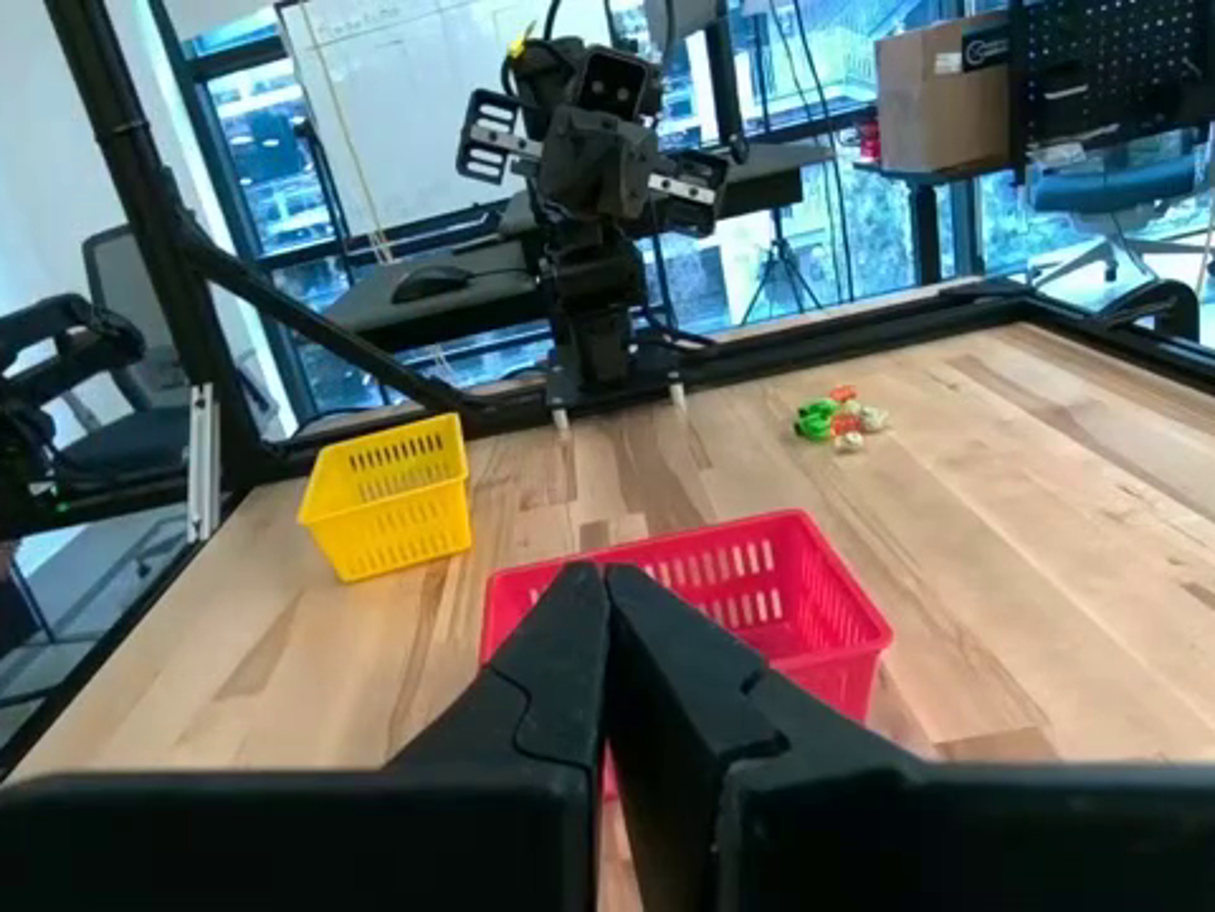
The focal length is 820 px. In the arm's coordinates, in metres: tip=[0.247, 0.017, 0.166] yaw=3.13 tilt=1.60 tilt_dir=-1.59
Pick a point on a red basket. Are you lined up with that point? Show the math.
Red basket: pixel (755, 568)
Going straight down, the gripper lands: below the picture
Offset right in the picture ~ 0.065 m
Offset up in the picture ~ 0.251 m
Picture right, in the arm's axes = (cos(yaw), sin(yaw)) = (cos(3.13), sin(3.13)) = (-1.000, 0.012)
Picture up, in the arm's axes = (-sin(yaw), cos(yaw)) = (-0.012, -1.000)
Move = offset right * picture right + offset up * picture up = 0.065 * (-1.000, 0.012) + 0.251 * (-0.012, -1.000) = (-0.068, -0.250) m
New position = tip + move = (0.247, 0.017) + (-0.068, -0.250) = (0.179, -0.233) m
Distance to move = sqrt((-0.068)**2 + (-0.250)**2) = 0.259 m
Lined up (within 0.02 m)? 0.259 >= 0.02, so no
